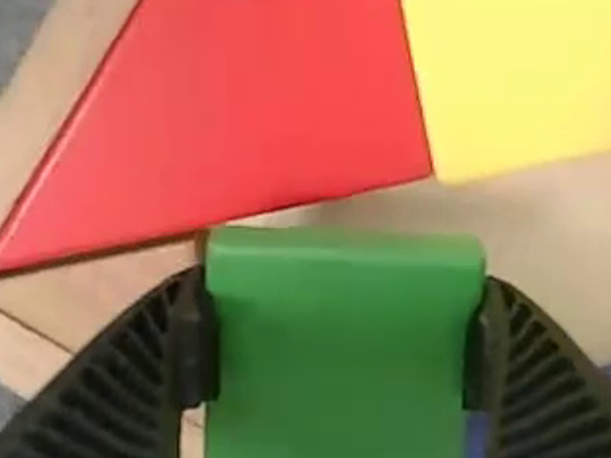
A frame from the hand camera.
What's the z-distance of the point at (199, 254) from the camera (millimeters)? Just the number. 136
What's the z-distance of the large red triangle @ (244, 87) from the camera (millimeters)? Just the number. 128
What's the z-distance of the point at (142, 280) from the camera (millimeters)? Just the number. 137
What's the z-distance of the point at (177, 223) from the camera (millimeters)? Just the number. 133
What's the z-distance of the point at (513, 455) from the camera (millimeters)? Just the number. 93
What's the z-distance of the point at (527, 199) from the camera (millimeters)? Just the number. 141
